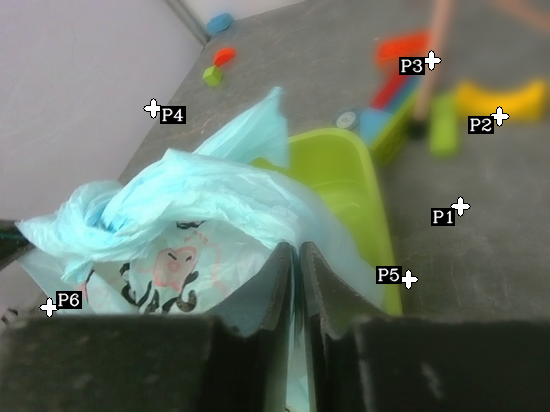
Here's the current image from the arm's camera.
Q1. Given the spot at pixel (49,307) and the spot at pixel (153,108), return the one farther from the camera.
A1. The farther one is the spot at pixel (153,108).

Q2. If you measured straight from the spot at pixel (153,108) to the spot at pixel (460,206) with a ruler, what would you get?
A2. Roughly 74.1 centimetres.

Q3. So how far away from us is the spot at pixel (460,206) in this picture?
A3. Somewhere near 32.8 centimetres.

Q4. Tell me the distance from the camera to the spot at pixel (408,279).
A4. Close to 32.2 centimetres.

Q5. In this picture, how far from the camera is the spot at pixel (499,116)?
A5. It's 34.6 centimetres away.

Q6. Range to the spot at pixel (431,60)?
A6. It's about 32.1 centimetres away.

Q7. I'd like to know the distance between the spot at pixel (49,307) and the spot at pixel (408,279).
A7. Just about 61.6 centimetres.

